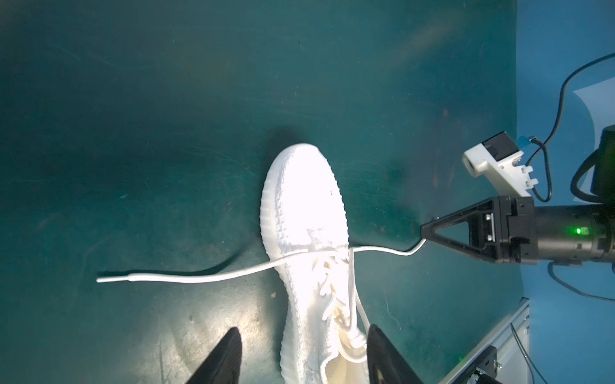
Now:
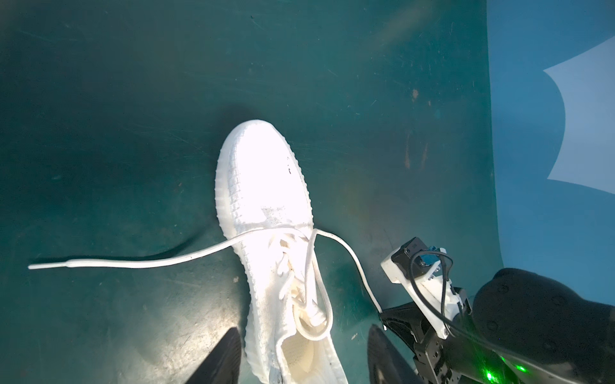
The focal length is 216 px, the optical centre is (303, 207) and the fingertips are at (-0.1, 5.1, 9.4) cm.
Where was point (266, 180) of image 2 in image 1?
[310, 202]
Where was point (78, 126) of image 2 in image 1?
[144, 148]
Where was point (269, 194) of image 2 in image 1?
[312, 216]
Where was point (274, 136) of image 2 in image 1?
[320, 160]
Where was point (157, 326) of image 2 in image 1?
[201, 337]
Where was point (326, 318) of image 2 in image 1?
[366, 341]
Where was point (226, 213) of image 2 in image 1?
[271, 232]
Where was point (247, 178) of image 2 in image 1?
[291, 200]
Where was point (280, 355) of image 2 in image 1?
[324, 376]
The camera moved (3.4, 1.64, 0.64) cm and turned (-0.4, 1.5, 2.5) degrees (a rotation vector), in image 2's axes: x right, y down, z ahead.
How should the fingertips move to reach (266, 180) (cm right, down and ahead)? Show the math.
In image 1: (310, 202)
Lens distortion: small
Without the rotation = (310, 202) rotated by (0.4, -1.5, -2.5) degrees = (304, 200)
Parallax in x = 304 - 266 = 38 px
Pixels from centre = 304 - 303 = 1 px
Depth = (focal length * move right - pixels from centre * move ahead) / parallax = (216 * 3.4 - 1 * 0.64) / 38 = (734.4 - 0.64) / 38 = 733.76 / 38 = 19.3 cm
Right of the camera = (x - centre x) * depth / focal length = (266 - 303) * 19.3 / 216 = -3.3 cm
Down from the camera = (y - centre y) * depth / focal length = (180 - 207) * 19.3 / 216 = -2.4 cm
Offset = (right, down, depth) - fingertips = (-3.3, -2.4, 19.3) - (-0.1, 5.1, 9.4) = (-3.2, -7.5, 9.9) cm
Between the fingers? no
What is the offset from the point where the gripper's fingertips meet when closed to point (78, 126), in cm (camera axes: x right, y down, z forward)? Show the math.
In image 1: (144, 148)
Lens distortion: small
Without the rotation = (144, 148) rotated by (0.4, -1.5, -2.5) degrees = (132, 152)
Parallax in x = 132 - 78 = 54 px
Pixels from centre = 132 - 303 = -171 px
Depth = (focal length * move right - pixels from centre * move ahead) / parallax = (216 * 3.4 - (-171) * 0.64) / 54 = (734.4 - (-109.44)) / 54 = 843.84 / 54 = 15.6 cm
Right of the camera ~ -16.2 cm
Down from the camera ~ -5.5 cm
Offset = (right, down, depth) - fingertips = (-16.2, -5.5, 15.6) - (-0.1, 5.1, 9.4) = (-16.1, -10.6, 6.2) cm
Between the fingers? no
